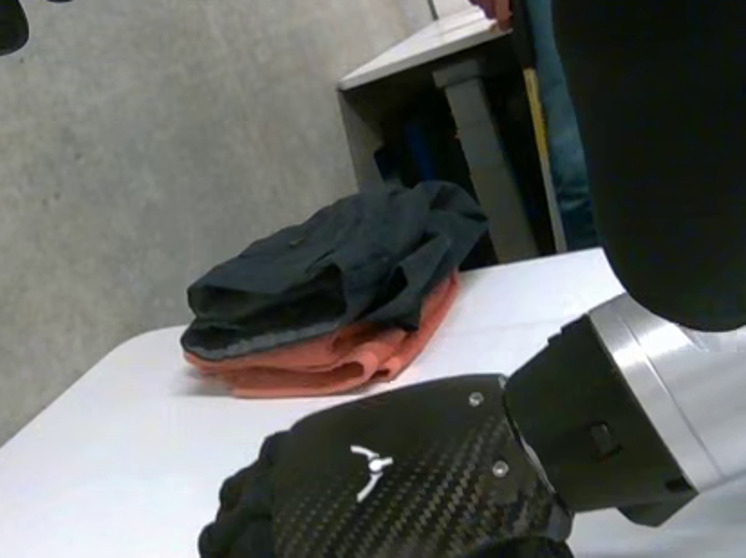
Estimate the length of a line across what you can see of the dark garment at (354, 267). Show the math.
True size: about 26.3 cm
Opposite edges: (189, 296), (472, 247)
Apparent size = sqrt((472 - 189)^2 + (296 - 247)^2) = 287 px
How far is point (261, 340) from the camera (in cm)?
60.9
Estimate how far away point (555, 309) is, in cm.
58.0
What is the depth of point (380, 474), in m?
0.245
